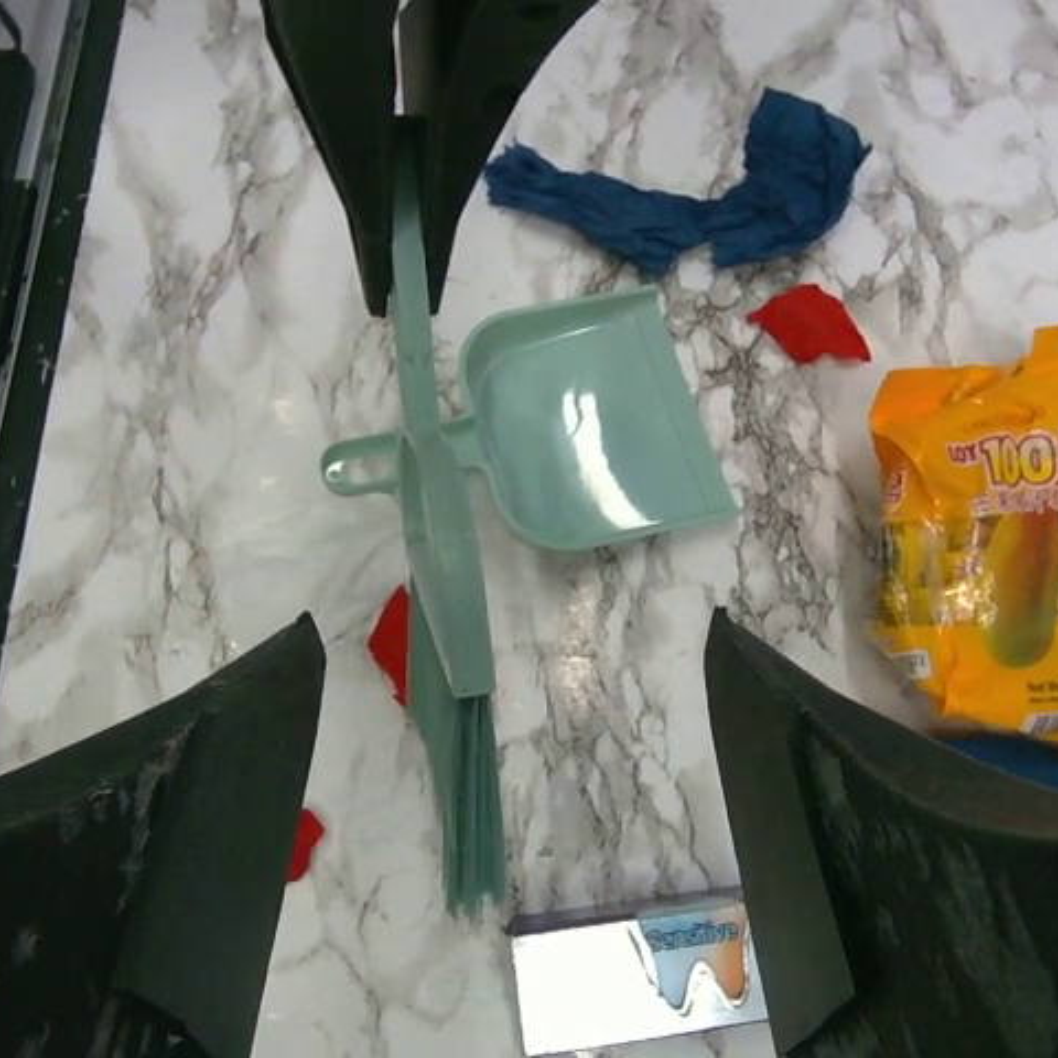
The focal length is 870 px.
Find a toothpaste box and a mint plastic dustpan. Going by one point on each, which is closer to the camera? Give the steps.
Toothpaste box: at (660, 968), depth ≈ 36.5 cm
Mint plastic dustpan: at (580, 430), depth ≈ 47.4 cm
Compare the depths: 36.5 < 47.4
Closer to the camera: toothpaste box
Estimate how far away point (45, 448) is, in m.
0.46
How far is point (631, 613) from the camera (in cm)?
44.7
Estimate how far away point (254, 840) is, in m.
0.12
